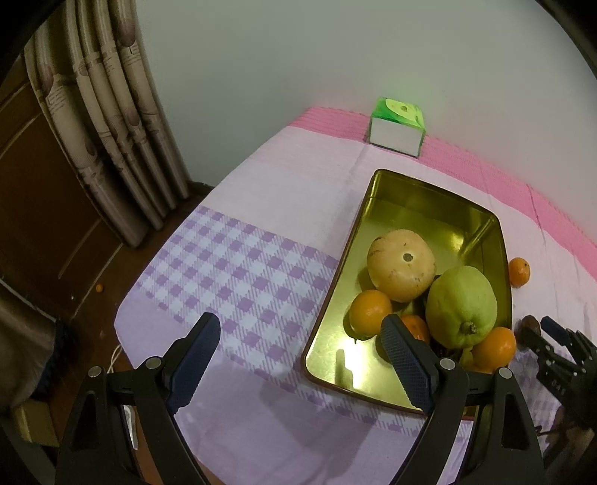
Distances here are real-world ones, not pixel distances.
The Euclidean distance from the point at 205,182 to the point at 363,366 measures 102.7 centimetres.
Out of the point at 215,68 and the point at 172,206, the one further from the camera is the point at 172,206.
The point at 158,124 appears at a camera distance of 69.3 centimetres.
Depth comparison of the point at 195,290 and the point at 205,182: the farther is the point at 205,182.
